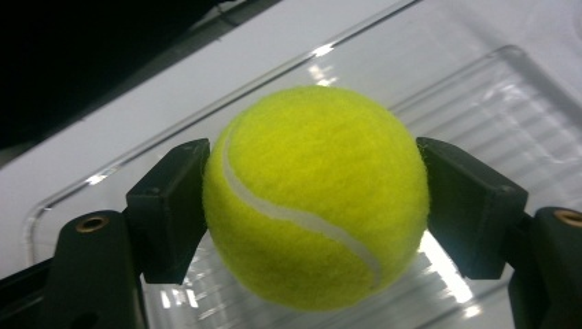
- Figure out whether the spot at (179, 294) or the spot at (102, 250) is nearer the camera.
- the spot at (102, 250)
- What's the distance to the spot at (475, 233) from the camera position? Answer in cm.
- 7.4 centimeters
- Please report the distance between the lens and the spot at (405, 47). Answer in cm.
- 19.4 centimeters
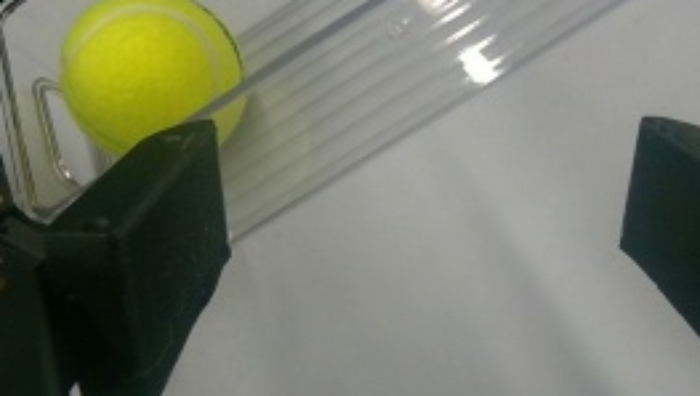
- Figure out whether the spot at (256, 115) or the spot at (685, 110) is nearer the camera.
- the spot at (685, 110)
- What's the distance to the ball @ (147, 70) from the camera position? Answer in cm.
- 19.7 centimeters
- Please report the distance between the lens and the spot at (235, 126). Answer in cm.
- 23.9 centimeters
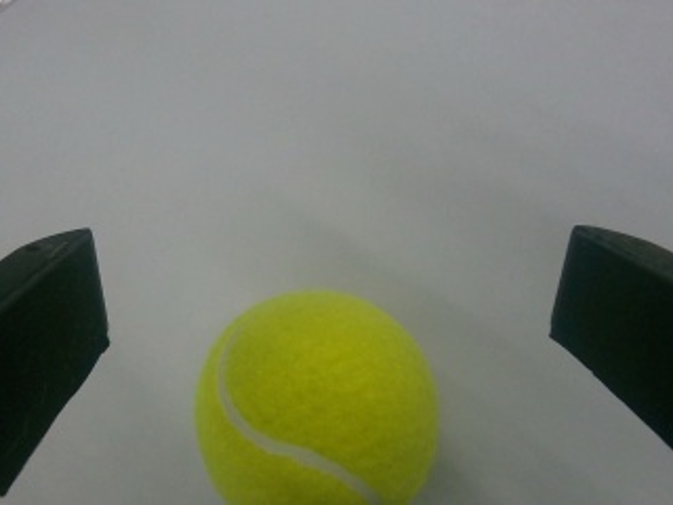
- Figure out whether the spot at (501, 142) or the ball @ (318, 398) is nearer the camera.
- the ball @ (318, 398)
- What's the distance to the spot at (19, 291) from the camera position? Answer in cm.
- 6.1 centimeters
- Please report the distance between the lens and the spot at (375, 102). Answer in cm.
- 21.9 centimeters
